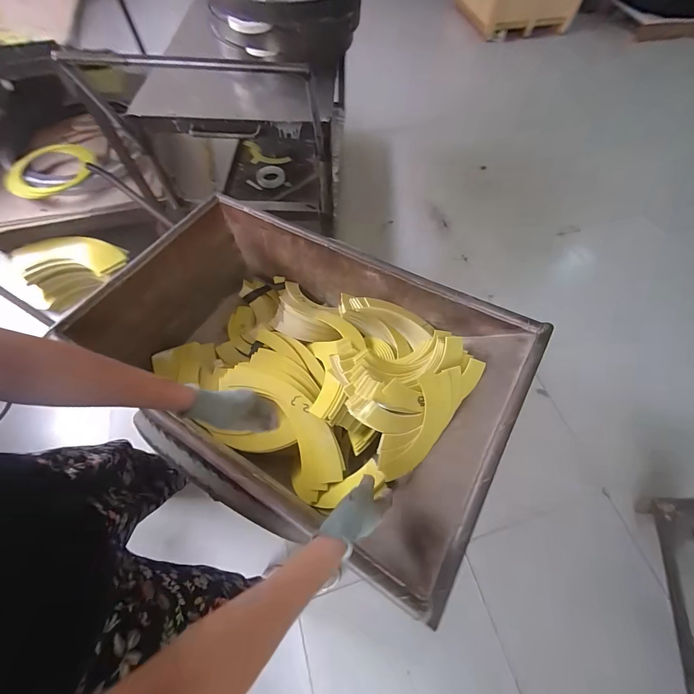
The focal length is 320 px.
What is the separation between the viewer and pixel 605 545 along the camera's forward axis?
1.121 meters

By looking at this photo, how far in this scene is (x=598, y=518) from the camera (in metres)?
1.159

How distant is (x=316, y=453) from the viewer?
30.61 inches

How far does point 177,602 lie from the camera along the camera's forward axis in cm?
51.2

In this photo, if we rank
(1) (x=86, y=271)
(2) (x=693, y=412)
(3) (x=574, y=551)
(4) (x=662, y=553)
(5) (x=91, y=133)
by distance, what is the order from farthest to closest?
(5) (x=91, y=133)
(1) (x=86, y=271)
(3) (x=574, y=551)
(4) (x=662, y=553)
(2) (x=693, y=412)

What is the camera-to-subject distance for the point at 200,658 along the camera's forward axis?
0.290 meters

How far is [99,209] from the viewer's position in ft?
5.325

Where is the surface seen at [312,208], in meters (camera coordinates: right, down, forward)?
(-0.130, -0.519, 1.212)

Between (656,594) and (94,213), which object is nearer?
(656,594)

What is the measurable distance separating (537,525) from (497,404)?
879 mm

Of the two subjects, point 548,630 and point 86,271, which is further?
point 86,271

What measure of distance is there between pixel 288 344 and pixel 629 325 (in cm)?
101.7

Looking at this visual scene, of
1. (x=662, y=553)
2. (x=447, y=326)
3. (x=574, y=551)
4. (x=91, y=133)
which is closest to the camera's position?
(x=447, y=326)

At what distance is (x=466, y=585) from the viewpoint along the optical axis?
4.003 ft

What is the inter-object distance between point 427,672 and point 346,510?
1088 millimetres

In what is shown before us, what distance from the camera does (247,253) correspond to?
110.2 cm

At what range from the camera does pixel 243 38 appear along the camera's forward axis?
0.984 meters

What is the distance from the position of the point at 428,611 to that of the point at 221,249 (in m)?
1.016

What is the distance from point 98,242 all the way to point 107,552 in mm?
1585

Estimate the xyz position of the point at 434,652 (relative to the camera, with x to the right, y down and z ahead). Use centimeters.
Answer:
(29.9, 104.3, 110.3)

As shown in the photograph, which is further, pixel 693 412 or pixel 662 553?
pixel 662 553

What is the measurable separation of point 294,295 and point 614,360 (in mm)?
1041

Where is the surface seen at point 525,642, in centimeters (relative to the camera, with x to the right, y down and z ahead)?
(58.6, 96.9, 105.9)
